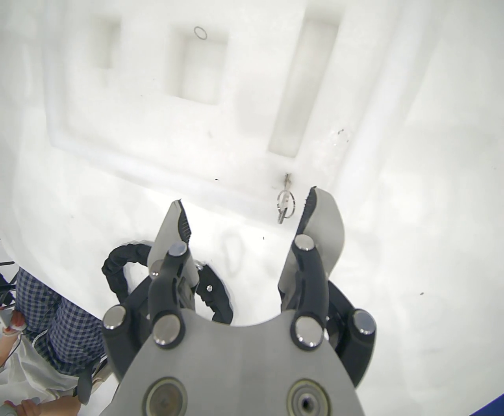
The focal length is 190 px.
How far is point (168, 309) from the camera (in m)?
0.063
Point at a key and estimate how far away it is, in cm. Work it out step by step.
Position in the image: (284, 201)
Edges: (286, 173), (286, 218)
Size in the image = 218 - 173 = 45 px
Actual size ~ 3.9 cm
Distance from the camera = focal length * actual size / size in the image = 190 * 3.9 / 45 = 16.5 cm
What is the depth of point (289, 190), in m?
0.156
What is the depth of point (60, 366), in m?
0.593
